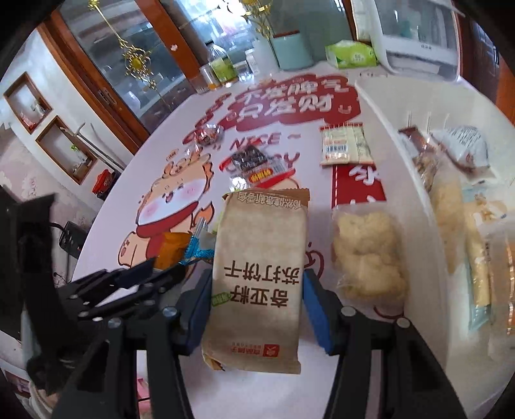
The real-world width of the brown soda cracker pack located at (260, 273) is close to 2.1 inches.
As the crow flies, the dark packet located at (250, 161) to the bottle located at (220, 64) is 21.5 inches.
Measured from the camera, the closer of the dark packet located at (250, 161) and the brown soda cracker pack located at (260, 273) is the brown soda cracker pack.
